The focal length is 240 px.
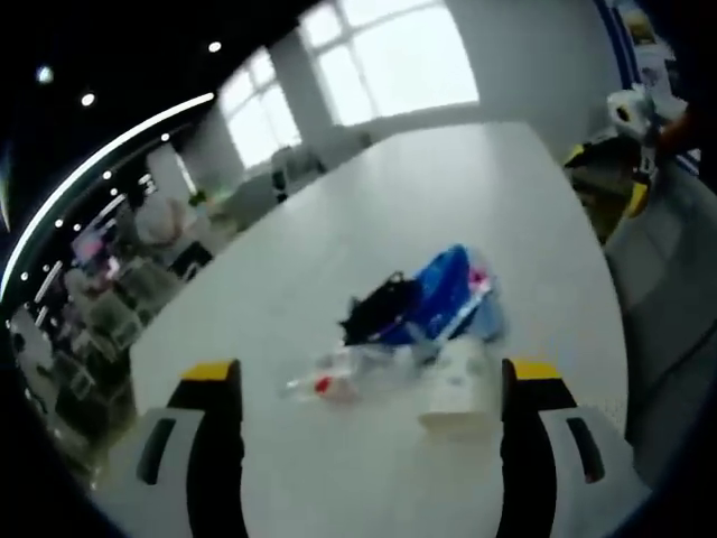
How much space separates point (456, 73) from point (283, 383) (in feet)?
8.366

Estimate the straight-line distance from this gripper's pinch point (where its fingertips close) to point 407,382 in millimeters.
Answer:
161

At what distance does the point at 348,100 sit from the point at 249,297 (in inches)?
104.83

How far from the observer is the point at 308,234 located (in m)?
0.668

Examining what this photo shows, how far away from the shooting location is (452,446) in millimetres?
173

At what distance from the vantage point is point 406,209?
609mm

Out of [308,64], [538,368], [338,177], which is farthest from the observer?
[308,64]

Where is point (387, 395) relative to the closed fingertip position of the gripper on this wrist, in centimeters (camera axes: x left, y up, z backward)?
(-2.4, -10.2, -12.1)

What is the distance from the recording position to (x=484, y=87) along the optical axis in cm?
157.9

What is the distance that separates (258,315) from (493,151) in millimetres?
1008

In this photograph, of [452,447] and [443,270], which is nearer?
[452,447]

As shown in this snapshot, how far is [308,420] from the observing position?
24.0cm

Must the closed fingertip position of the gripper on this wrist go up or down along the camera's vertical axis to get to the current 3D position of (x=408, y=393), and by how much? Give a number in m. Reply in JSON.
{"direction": "down", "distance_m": 0.097}

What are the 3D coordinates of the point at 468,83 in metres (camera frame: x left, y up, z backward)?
(-0.944, 1.690, -1.626)

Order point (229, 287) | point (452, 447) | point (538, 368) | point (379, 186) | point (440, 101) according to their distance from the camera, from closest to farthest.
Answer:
point (538, 368), point (452, 447), point (229, 287), point (379, 186), point (440, 101)

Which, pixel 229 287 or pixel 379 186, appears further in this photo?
pixel 379 186

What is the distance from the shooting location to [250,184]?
137.6 cm

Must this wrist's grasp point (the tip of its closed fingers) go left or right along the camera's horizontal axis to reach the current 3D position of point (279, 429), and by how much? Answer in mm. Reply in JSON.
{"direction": "left", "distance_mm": 111}

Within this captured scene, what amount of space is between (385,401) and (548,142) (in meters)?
2.523

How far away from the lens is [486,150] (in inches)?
33.52

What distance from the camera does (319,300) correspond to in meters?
0.419

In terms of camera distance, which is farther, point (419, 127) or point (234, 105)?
point (234, 105)

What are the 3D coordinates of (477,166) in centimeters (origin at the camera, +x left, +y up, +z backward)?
(-38.1, 33.7, -72.3)

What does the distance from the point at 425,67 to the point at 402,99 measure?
444mm

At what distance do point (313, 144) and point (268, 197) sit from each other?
44.9 centimetres

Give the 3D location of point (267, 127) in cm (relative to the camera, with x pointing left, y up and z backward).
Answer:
(157.9, 211.4, -304.1)

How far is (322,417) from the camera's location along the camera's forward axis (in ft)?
0.789
